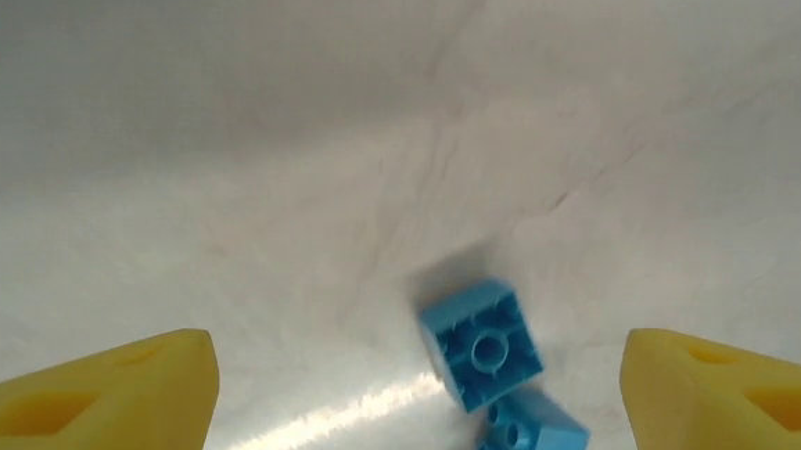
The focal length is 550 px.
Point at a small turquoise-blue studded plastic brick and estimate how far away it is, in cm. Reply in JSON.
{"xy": [480, 341], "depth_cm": 18.5}
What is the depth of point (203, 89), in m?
0.177
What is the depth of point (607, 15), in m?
0.218
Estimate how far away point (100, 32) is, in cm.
16.9
